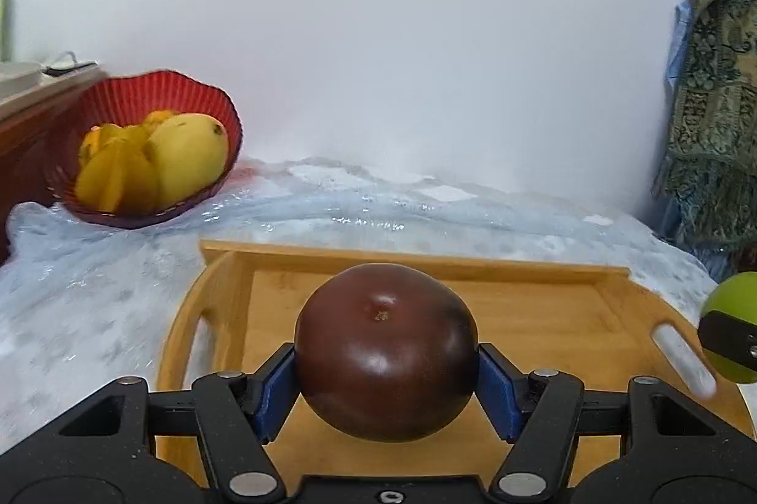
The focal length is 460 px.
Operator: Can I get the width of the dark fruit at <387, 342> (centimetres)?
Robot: 5 cm.
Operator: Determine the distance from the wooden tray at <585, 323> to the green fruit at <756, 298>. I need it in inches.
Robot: 7 in.
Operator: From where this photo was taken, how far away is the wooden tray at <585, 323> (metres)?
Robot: 0.34 m.
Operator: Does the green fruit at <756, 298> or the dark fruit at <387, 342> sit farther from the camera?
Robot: The green fruit.
